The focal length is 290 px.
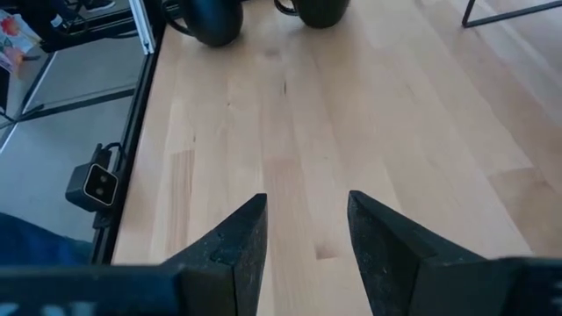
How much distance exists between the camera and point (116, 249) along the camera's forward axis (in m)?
0.337

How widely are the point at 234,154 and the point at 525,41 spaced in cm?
42.2

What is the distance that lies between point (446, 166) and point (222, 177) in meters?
0.260

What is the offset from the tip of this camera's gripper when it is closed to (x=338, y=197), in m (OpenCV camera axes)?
(0.054, 0.026, 0.207)

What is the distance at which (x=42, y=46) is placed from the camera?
676 mm

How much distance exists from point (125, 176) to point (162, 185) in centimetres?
6.3

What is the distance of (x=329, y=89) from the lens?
0.408 m

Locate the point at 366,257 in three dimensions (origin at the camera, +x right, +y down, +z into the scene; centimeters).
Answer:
(2.7, 3.1, 8.9)

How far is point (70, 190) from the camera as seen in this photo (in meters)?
0.328

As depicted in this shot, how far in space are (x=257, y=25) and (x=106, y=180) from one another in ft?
1.232

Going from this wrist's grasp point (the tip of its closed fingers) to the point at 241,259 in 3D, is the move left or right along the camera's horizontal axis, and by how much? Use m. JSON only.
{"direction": "left", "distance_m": 0.019}

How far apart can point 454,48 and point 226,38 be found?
1.178ft

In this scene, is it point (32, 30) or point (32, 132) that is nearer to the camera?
point (32, 30)

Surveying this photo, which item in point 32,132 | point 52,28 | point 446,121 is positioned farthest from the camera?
point 32,132

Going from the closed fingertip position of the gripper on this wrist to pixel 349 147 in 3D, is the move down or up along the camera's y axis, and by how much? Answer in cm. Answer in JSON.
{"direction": "up", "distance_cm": 3.2}

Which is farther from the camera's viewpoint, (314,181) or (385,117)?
(385,117)

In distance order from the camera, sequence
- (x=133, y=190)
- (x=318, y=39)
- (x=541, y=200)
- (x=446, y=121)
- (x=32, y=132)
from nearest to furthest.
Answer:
(x=541, y=200)
(x=446, y=121)
(x=133, y=190)
(x=318, y=39)
(x=32, y=132)

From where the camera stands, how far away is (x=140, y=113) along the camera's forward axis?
465mm

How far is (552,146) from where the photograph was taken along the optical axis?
299mm

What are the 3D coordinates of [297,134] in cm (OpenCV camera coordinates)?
(2.3, -3.0, 37.5)

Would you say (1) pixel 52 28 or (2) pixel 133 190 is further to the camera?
(1) pixel 52 28

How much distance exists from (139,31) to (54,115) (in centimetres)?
201.4

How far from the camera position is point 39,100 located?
221.5 cm

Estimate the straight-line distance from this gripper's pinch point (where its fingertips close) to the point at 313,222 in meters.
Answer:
0.205

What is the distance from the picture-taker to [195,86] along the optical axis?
474 mm

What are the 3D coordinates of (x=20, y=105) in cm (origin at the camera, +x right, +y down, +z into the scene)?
(-206.8, -41.6, 225.7)

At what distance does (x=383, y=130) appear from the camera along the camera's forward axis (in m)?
0.353
